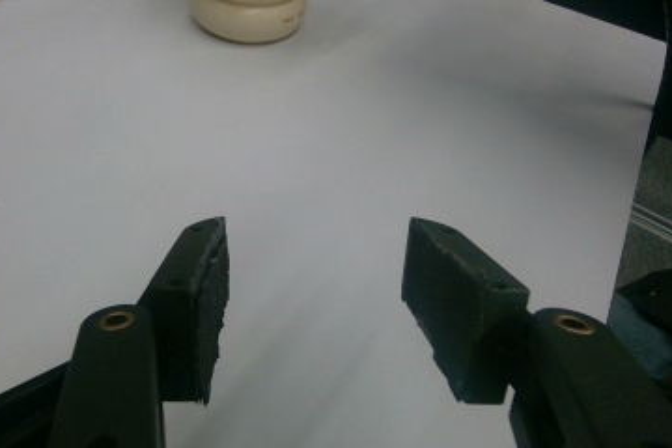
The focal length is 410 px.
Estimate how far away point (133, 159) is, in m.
0.253
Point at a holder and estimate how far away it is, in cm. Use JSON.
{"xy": [249, 19], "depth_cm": 32.1}
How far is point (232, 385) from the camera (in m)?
0.180
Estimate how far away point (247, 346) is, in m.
0.191
